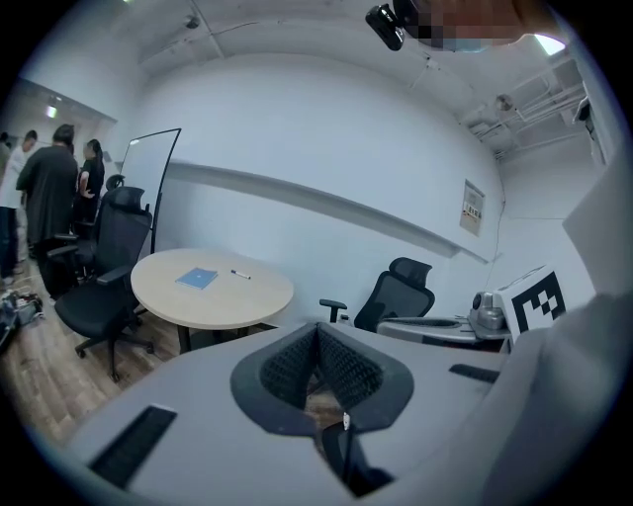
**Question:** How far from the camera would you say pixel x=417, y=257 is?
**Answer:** 155 cm.

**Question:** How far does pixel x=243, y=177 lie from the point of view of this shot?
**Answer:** 135 cm.

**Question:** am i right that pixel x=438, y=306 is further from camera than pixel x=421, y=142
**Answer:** Yes.

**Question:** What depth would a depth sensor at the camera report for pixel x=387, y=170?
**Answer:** 125 cm.

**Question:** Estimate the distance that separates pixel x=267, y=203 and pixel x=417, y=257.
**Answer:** 176 cm.

